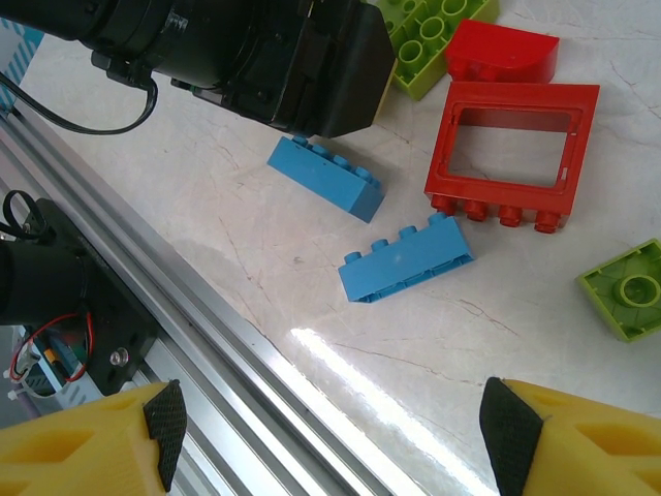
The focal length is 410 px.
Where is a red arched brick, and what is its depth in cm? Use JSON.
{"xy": [503, 54], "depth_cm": 19.0}
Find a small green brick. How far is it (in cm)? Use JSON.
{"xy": [625, 289], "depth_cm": 16.7}
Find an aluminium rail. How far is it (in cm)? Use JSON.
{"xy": [207, 351], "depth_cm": 28.3}
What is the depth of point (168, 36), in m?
0.143
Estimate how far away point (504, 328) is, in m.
0.202
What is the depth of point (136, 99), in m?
0.348
